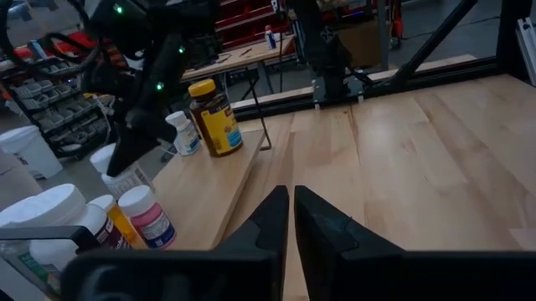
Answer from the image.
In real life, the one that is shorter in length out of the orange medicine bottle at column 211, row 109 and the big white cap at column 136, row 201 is the big white cap.
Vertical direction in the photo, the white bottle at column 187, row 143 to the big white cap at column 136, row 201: down.
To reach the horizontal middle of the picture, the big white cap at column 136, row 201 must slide right.
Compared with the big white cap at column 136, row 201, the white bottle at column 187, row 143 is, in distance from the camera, farther.
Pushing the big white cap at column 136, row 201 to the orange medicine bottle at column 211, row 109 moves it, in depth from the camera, farther
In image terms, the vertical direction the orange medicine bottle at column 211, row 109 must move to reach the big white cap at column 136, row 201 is down.
